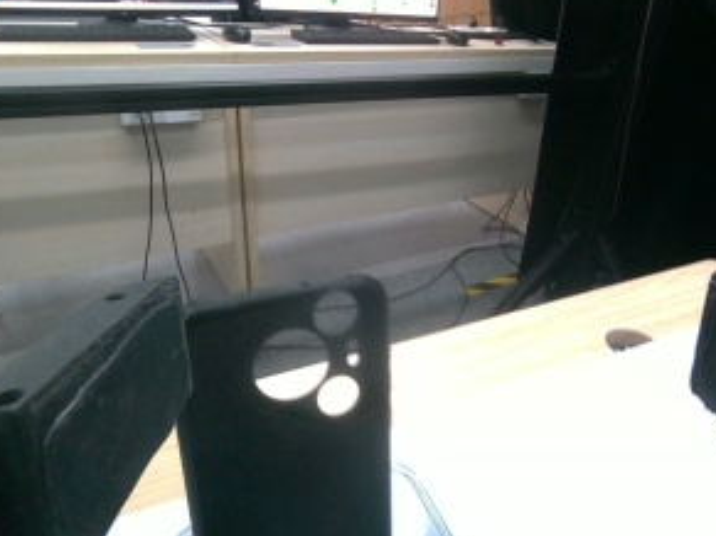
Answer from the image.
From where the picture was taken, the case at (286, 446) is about 20.2 cm away.
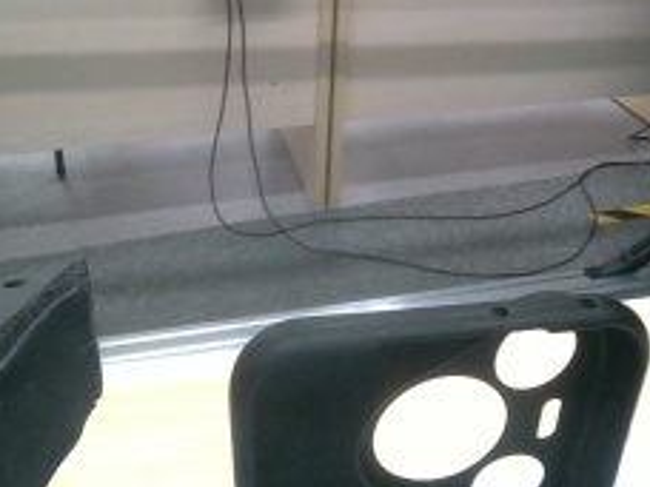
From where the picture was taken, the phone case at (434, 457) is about 27.5 cm away.
